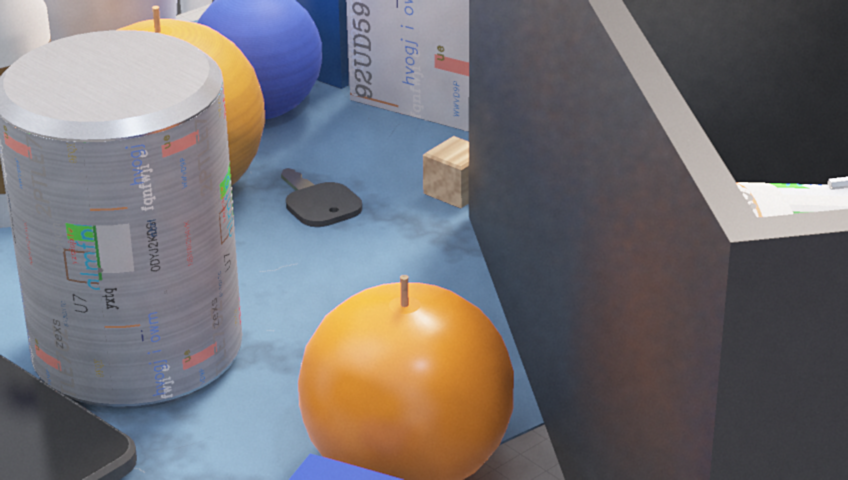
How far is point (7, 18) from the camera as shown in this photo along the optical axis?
2.276 feet

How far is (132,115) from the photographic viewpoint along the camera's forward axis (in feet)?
1.886

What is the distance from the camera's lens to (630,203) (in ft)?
1.560

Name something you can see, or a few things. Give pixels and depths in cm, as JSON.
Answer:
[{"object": "key", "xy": [320, 201], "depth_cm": 74.1}, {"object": "ball", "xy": [272, 46], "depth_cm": 77.1}]

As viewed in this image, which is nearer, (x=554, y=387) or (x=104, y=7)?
(x=554, y=387)

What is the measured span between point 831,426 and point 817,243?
0.167ft

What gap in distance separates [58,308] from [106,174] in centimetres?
5.7

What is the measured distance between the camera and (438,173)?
29.07 inches

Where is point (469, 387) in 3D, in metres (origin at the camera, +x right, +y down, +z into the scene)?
(0.014, 0.044, 0.557)

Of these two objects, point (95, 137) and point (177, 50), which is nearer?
point (95, 137)

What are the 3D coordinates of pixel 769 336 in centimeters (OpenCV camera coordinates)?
(7.6, 2.1, 40.8)

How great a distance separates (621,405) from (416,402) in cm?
7.1

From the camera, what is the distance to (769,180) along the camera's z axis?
0.739m

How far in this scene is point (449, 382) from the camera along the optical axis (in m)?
0.554

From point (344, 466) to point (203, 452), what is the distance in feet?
0.287

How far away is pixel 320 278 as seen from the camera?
698mm

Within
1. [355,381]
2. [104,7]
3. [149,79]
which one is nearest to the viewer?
[355,381]

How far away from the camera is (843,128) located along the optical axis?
0.732 meters
